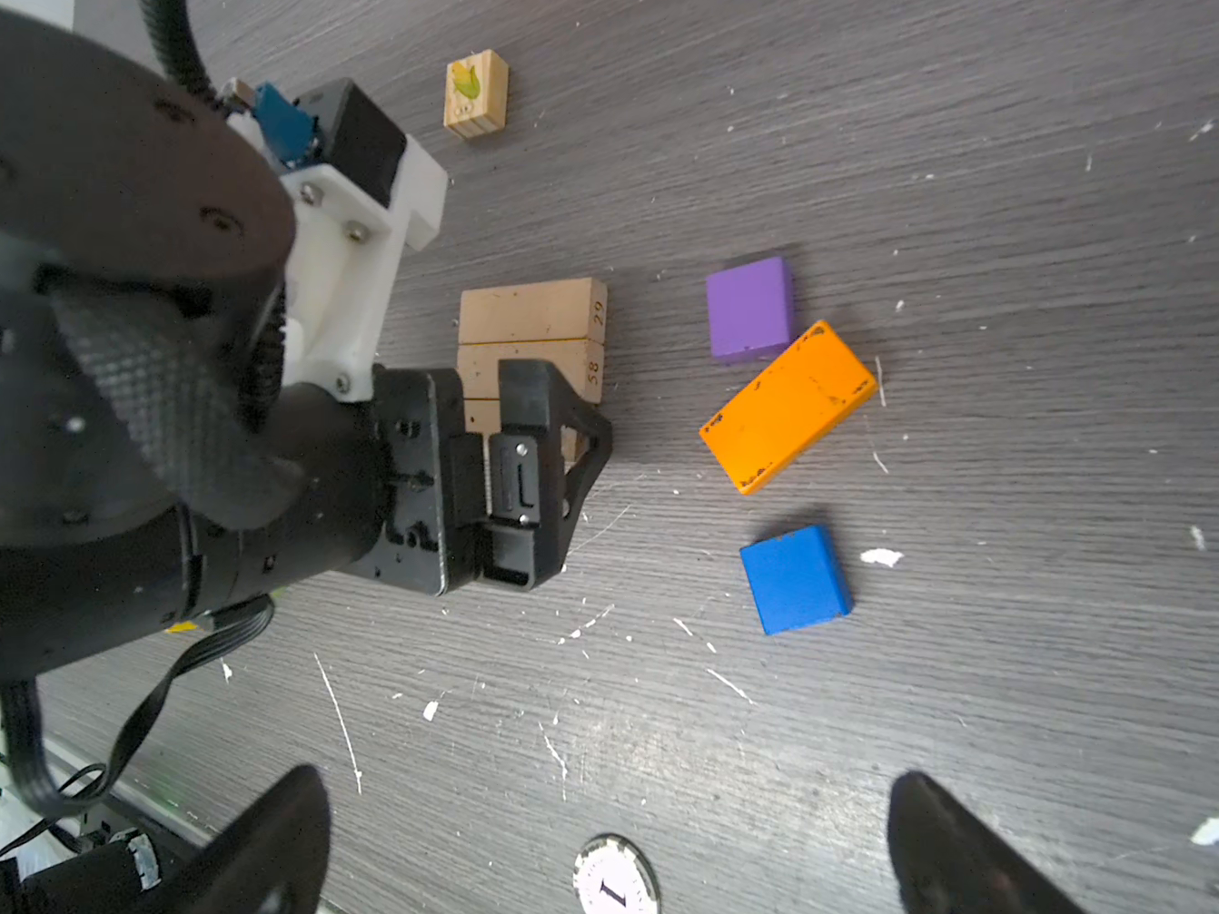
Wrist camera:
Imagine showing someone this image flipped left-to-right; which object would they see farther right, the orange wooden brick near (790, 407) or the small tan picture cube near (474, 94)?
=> The small tan picture cube
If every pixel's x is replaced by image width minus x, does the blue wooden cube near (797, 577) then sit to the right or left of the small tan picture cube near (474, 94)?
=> Left
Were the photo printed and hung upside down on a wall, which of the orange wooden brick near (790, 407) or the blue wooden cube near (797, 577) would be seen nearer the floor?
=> The orange wooden brick
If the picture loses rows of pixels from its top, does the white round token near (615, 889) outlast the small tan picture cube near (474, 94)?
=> Yes
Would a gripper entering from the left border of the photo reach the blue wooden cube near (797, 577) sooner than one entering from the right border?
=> No
